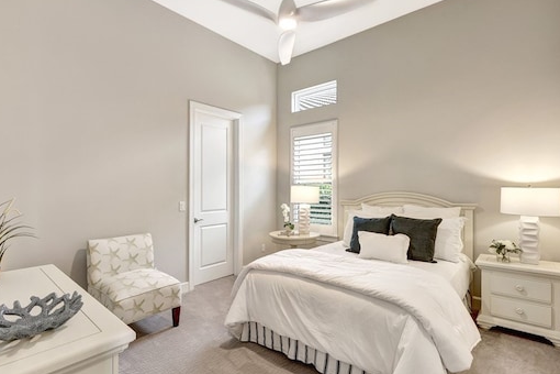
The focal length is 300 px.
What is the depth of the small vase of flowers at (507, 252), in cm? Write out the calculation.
Edge pixels: (489, 250), (521, 250)
Real span ≈ 31.0 cm
Apparent span = 521 − 489 = 32 px
Depth = focal length × real span ÷ apparent span = 300 × 31.0 ÷ 32 = 290.6 cm
